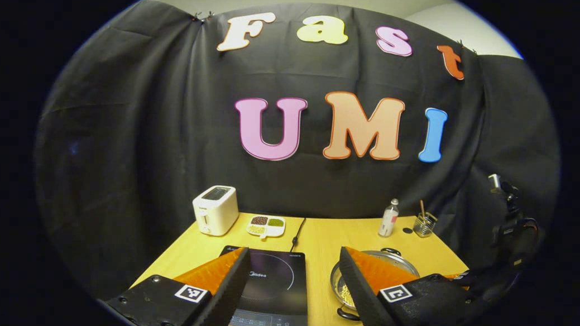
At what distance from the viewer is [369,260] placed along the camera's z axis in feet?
0.347

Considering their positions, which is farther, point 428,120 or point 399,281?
point 428,120

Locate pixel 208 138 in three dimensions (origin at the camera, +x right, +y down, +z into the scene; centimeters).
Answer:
(-37.3, -12.9, 75.3)

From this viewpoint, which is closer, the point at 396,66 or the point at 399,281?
the point at 399,281

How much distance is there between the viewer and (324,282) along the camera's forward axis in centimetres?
39.0

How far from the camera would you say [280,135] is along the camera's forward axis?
712 mm

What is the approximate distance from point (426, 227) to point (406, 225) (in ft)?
0.445

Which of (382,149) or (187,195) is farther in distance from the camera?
(187,195)

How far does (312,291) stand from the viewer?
0.355 meters

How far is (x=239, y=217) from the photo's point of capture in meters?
0.763

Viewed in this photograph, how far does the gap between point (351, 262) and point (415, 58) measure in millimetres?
939

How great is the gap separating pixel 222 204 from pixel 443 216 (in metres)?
1.155

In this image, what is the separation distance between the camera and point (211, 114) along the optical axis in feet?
2.374

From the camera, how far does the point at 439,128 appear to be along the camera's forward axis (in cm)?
59.5

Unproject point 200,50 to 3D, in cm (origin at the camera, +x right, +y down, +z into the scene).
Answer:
(-46.1, -65.6, 64.9)

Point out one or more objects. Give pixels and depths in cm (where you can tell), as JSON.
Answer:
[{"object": "cooktop", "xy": [276, 297], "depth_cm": 29.8}, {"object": "pot", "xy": [346, 295]}]

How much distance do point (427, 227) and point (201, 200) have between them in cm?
90.8

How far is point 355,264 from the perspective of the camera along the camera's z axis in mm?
103
